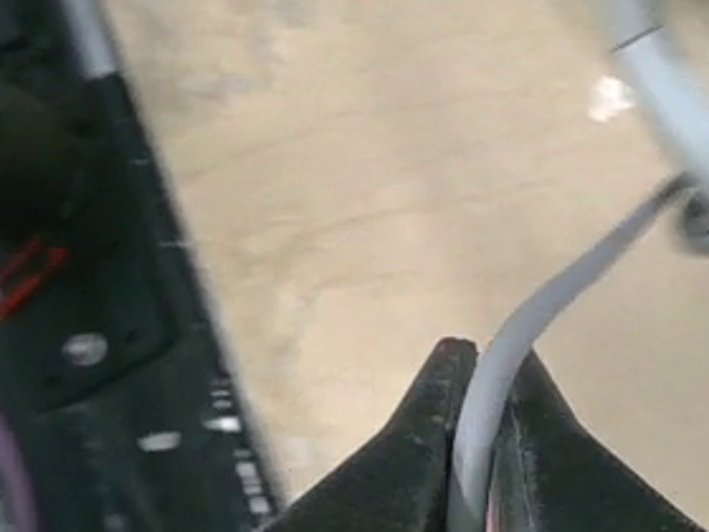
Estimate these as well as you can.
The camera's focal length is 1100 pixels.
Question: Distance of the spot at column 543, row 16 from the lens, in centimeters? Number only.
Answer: 42.1

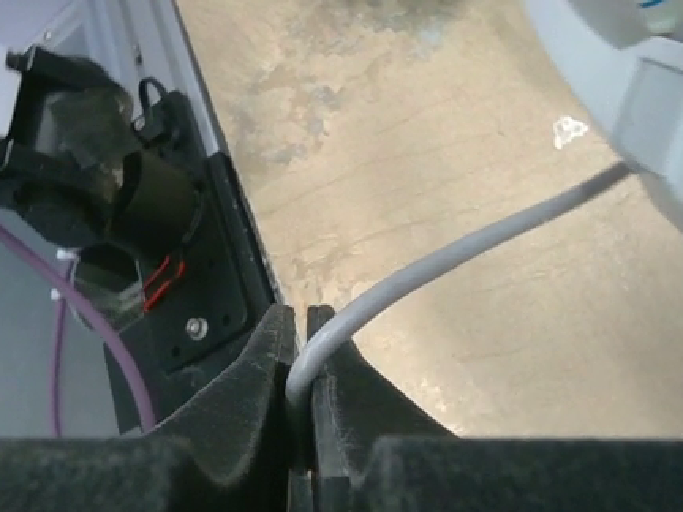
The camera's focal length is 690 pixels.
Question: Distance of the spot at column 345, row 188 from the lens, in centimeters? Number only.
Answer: 40.4

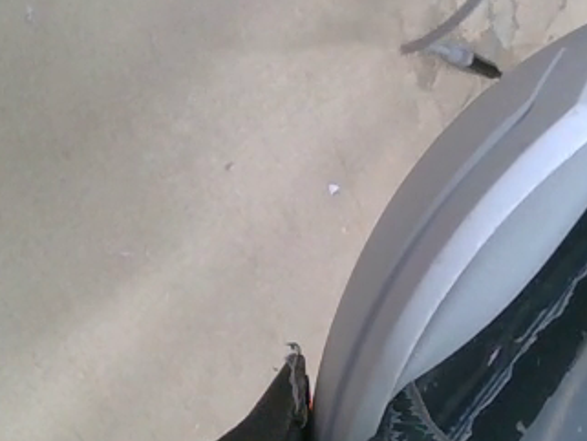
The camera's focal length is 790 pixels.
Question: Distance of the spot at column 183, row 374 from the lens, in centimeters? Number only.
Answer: 35.4

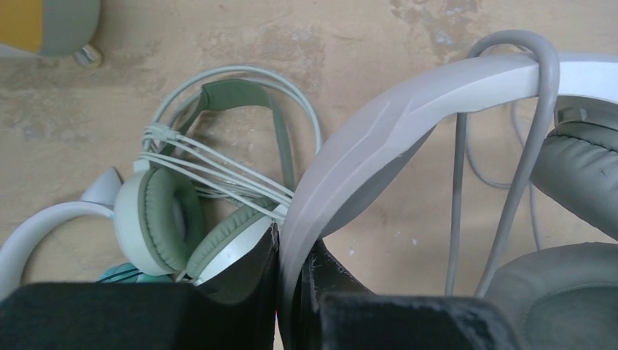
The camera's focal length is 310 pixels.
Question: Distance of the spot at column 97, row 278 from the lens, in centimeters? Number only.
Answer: 34.3

